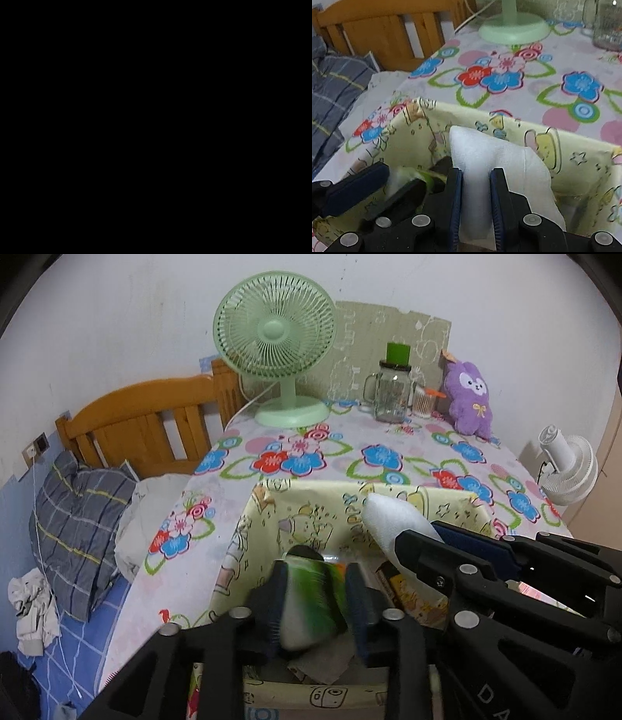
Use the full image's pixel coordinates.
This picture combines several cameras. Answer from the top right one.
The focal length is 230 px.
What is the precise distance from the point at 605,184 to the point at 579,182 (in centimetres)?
4.2

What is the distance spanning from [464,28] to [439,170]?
0.468 m

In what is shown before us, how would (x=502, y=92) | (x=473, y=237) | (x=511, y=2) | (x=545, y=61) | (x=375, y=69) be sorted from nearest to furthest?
1. (x=473, y=237)
2. (x=502, y=92)
3. (x=545, y=61)
4. (x=511, y=2)
5. (x=375, y=69)

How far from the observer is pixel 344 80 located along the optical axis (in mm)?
820

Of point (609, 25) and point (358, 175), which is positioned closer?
point (358, 175)

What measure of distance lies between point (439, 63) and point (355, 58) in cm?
62.9

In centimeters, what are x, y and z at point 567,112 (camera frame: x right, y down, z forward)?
(14.5, -1.9, 31.5)

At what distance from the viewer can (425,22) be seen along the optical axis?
0.723 metres

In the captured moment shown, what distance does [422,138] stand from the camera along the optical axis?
0.785 feet

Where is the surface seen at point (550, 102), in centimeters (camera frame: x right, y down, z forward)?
(12.6, -3.5, 33.5)

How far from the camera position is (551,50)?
44.3cm

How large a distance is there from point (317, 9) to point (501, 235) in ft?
4.469

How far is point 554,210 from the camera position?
0.466 ft

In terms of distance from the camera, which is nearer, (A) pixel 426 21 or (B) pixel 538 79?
(B) pixel 538 79

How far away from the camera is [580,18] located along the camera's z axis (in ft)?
1.712

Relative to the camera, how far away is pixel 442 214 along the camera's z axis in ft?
0.278

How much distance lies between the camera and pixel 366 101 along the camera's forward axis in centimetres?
56.5

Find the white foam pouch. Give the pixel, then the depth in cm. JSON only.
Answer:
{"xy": [496, 160], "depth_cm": 13.9}
